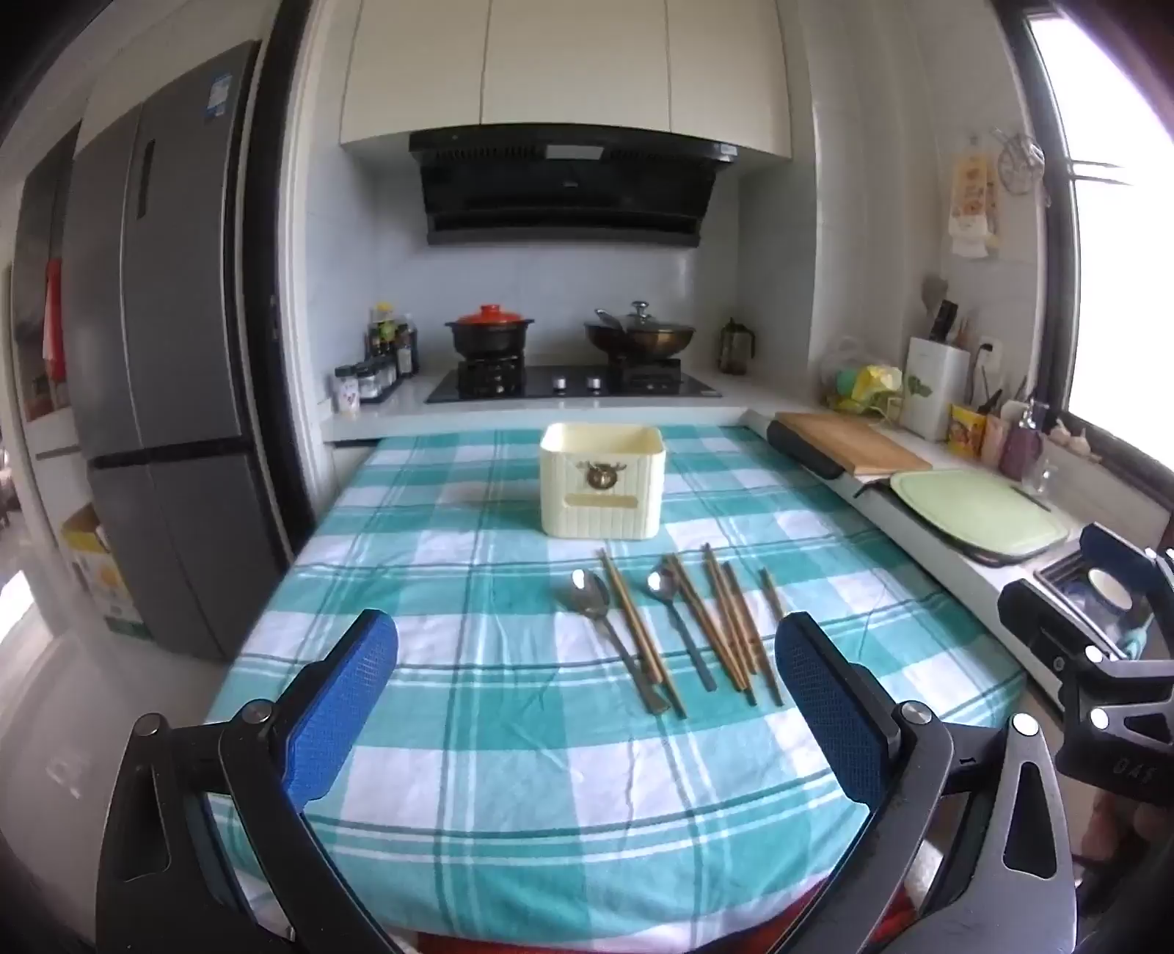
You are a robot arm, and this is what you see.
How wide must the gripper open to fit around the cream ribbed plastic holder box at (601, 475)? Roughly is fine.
The estimated width of the cream ribbed plastic holder box at (601, 475) is 16 cm.
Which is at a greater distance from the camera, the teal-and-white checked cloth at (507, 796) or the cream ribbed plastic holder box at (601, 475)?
In terms of distance to the camera, between the teal-and-white checked cloth at (507, 796) and the cream ribbed plastic holder box at (601, 475) the larger belongs to the cream ribbed plastic holder box.
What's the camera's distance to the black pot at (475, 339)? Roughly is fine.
Seen from the camera, the black pot at (475, 339) lies at a depth of 114 cm.
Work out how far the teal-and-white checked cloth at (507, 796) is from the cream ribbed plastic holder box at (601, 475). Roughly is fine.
The actual distance between the teal-and-white checked cloth at (507, 796) and the cream ribbed plastic holder box at (601, 475) is close to 39 cm.
